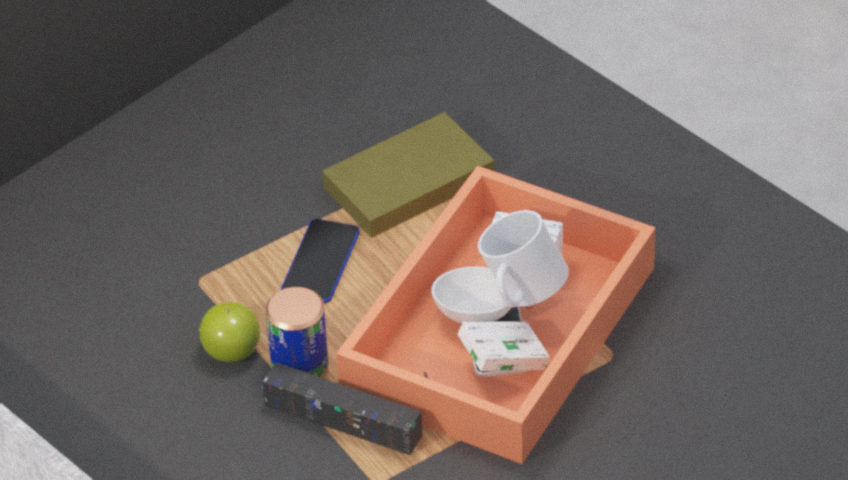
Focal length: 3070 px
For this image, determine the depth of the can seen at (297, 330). The camera is 12.6ft from the can seen at (297, 330).
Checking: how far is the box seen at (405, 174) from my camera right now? Approximately 13.5ft.
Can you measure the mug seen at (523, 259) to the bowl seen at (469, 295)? They're about 0.5ft apart.
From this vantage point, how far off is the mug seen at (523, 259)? The camera is 12.6ft from the mug seen at (523, 259).
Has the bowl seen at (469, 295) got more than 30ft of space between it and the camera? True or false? False.
